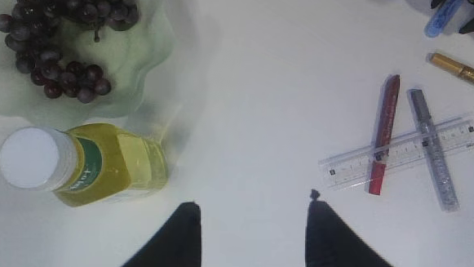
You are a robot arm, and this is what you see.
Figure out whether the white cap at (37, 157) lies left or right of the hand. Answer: Left
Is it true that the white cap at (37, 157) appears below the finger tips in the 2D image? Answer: No
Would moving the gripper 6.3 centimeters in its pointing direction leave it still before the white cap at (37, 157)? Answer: Yes
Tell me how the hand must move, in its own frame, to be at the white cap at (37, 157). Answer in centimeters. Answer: 12.9 centimeters to the left / 3.3 centimeters down / 12.0 centimeters forward
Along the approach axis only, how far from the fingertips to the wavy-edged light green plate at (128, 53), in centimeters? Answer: 36.4 centimeters
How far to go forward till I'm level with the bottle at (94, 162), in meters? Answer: 0.157 meters
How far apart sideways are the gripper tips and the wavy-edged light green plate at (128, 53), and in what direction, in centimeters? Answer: 14.1 centimeters to the left
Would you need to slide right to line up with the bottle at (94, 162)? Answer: No
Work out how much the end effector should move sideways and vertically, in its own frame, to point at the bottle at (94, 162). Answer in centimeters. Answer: 11.2 centimeters to the left / 5.5 centimeters down
